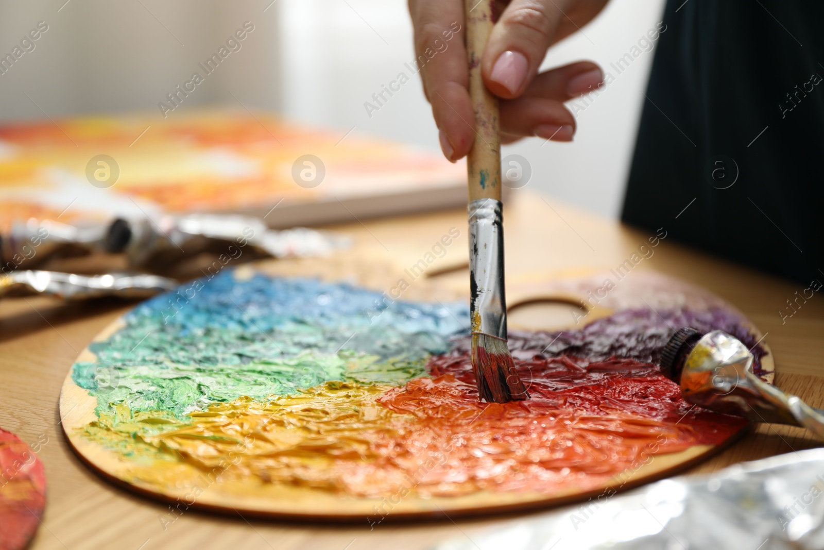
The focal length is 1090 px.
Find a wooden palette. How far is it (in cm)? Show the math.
Pixel: (312, 496)
Endpoints: (65, 431), (772, 362)
Size in the image = sqrt((772 - 65)^2 + (431 - 362)^2) = 710 px
Real size: about 25.6 cm
Depth = focal length * real size / size in the image = 1090 * 25.6 / 710 = 39.3 cm
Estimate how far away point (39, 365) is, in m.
0.473
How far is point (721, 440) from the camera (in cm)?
38.8
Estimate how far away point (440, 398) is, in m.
0.421
